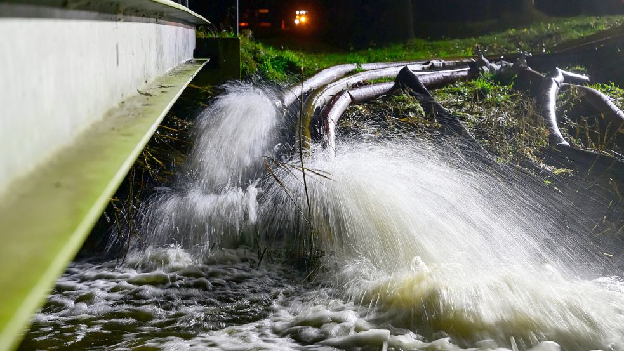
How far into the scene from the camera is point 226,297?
3.55 m

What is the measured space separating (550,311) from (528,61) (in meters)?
8.12

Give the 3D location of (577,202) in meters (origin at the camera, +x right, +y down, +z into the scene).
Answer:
(2.52, 0.25, 4.82)

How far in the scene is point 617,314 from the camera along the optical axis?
124 inches

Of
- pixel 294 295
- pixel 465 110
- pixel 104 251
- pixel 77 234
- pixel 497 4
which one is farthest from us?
pixel 497 4

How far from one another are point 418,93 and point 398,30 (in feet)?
37.7

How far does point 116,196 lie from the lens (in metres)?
4.47

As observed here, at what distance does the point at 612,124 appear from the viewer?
249 inches

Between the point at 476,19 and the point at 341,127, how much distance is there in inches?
615

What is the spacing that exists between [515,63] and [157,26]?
22.9 feet

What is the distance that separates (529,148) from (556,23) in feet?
47.4

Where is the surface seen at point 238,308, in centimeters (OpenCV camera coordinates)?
(-49, 88, 338)

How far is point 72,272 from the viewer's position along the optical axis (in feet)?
12.8

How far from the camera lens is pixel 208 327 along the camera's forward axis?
10.1 feet

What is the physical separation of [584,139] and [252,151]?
172 inches

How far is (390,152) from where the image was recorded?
5113mm

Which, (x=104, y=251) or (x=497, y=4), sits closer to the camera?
(x=104, y=251)

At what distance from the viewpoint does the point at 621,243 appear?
4.32m

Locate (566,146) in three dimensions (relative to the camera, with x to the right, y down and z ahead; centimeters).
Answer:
(285, -33, 570)

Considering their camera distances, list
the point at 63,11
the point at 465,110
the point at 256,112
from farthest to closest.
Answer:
the point at 465,110 → the point at 256,112 → the point at 63,11

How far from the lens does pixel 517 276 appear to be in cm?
339

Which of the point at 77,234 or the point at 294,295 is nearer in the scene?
the point at 77,234

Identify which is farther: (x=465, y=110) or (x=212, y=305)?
(x=465, y=110)
